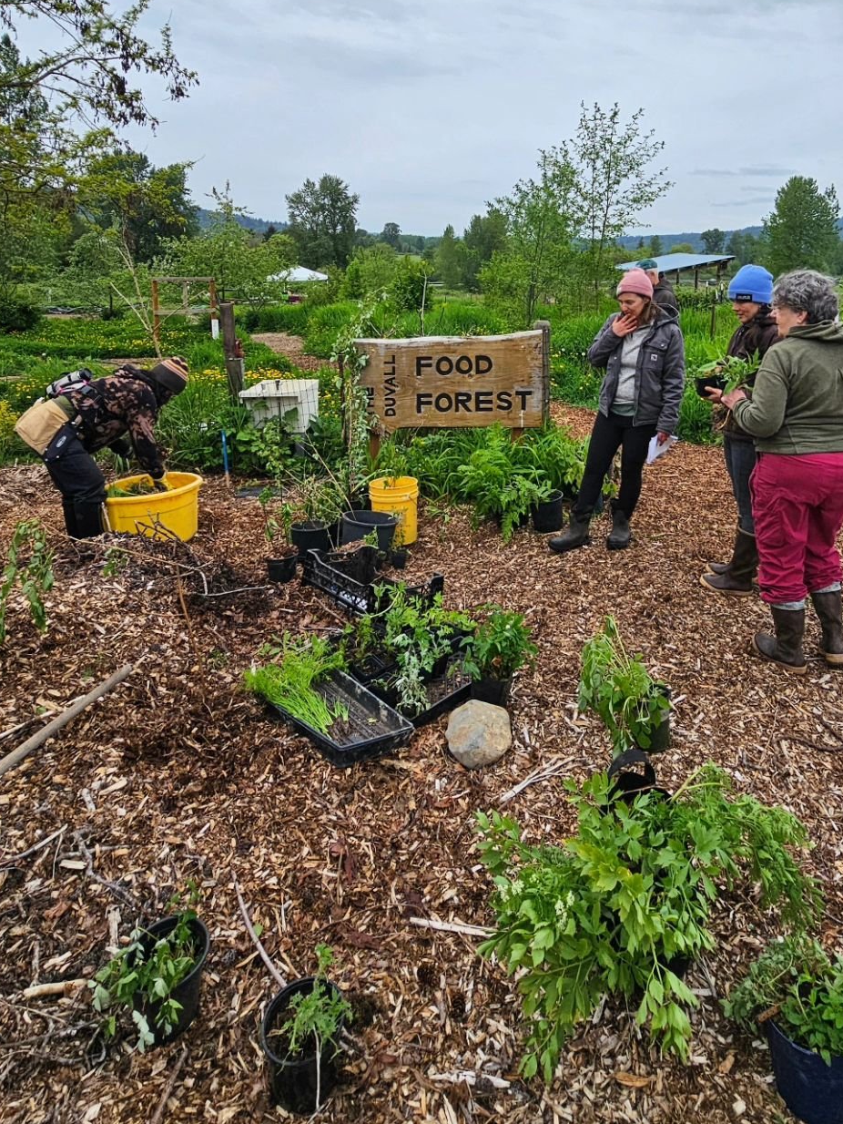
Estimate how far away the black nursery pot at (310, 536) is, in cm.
459.8
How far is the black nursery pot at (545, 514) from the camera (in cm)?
522.7
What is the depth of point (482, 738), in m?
2.906
